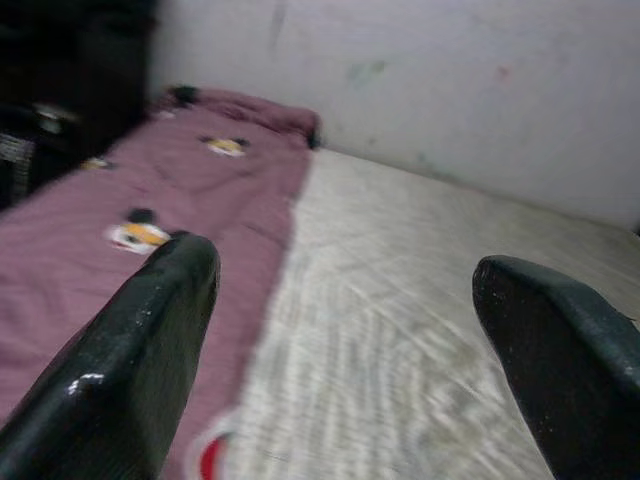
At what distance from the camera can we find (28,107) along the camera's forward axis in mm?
1039

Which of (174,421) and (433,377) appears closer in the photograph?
(174,421)

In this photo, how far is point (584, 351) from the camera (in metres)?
0.063

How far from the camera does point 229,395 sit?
1.574 feet

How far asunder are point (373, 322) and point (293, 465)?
291mm

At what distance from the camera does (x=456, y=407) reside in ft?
1.922

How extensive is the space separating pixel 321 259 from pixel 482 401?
38.2 centimetres

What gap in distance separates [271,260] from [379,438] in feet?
1.172

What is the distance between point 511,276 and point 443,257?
2.925 ft

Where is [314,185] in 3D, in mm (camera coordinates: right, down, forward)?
(-17, -146, 1104)

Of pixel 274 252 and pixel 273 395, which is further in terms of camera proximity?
pixel 274 252

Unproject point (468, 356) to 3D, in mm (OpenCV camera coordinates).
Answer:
(251, 200, 681)

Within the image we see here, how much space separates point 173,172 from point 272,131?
0.431 m

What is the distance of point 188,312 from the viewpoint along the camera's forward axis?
0.263 feet

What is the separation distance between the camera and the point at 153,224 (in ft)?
2.445

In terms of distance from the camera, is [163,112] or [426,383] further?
[163,112]

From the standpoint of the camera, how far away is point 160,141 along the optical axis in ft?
3.356

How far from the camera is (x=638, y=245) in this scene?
1.346 m

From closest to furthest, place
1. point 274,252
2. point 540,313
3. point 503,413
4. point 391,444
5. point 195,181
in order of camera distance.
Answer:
1. point 540,313
2. point 391,444
3. point 503,413
4. point 274,252
5. point 195,181

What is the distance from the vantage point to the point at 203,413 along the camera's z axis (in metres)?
0.453

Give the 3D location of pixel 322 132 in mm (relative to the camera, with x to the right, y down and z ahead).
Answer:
(6, -363, 1378)

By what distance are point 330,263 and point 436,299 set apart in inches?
8.74

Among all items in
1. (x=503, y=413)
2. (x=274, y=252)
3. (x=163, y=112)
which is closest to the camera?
(x=503, y=413)
